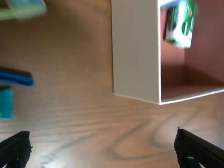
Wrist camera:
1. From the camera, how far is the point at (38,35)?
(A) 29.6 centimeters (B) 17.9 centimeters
(B) 17.9 centimeters
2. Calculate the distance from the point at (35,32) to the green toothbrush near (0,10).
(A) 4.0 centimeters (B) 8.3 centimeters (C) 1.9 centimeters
(A) 4.0 centimeters
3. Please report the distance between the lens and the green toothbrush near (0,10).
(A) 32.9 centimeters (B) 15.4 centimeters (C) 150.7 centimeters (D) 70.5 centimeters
(B) 15.4 centimeters
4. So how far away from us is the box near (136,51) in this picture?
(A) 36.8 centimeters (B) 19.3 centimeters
(B) 19.3 centimeters
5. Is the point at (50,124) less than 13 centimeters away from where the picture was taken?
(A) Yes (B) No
(B) No
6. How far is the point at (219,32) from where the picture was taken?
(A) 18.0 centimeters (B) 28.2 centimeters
(B) 28.2 centimeters
